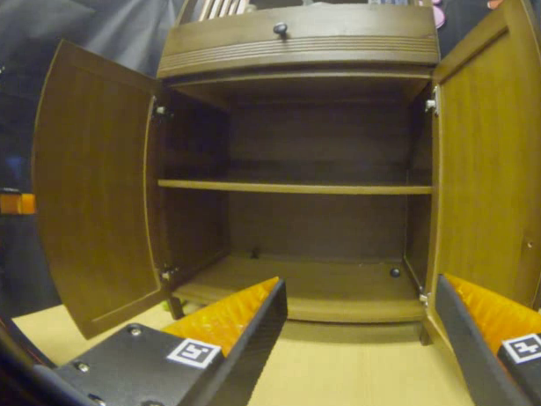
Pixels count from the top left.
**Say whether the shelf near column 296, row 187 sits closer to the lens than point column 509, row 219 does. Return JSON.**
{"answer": false}

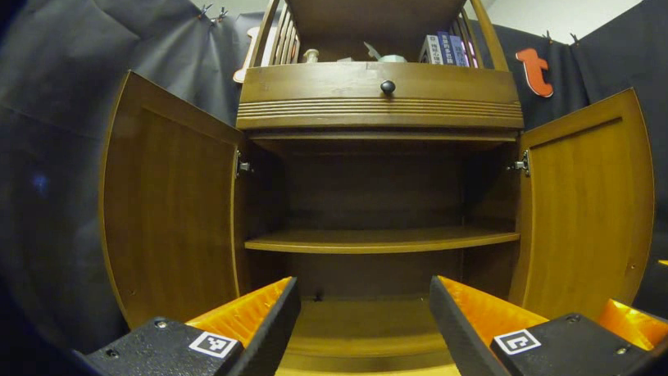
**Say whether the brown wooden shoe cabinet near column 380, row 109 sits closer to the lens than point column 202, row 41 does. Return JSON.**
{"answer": true}

